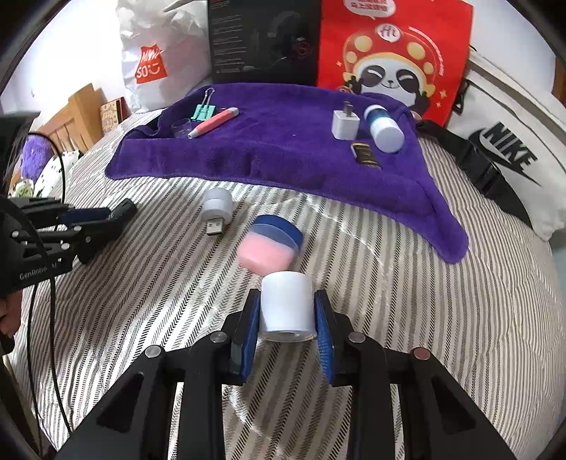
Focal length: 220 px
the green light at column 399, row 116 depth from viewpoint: Not found.
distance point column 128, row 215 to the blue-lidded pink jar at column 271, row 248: 14.5cm.
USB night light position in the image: column 217, row 209
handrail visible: NO.
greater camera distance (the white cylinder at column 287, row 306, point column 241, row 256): Point column 241, row 256.
